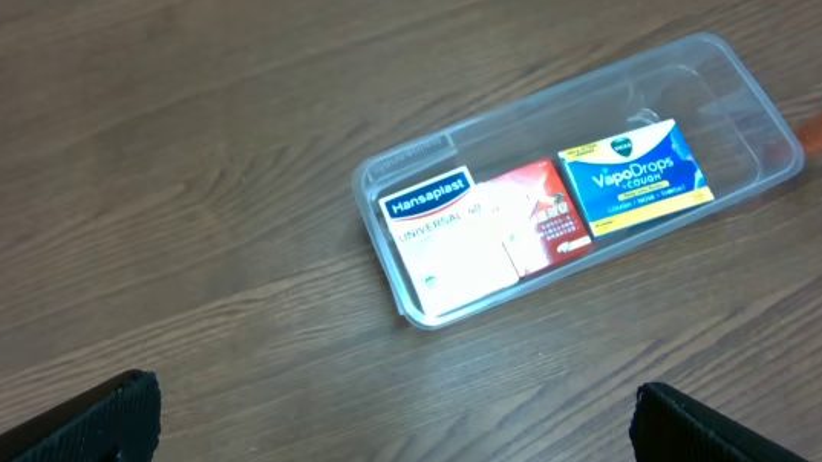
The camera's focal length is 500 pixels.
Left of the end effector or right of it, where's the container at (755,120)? Should be right.
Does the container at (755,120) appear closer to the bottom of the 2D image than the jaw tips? No.
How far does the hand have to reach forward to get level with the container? Around 31.0 cm to go.
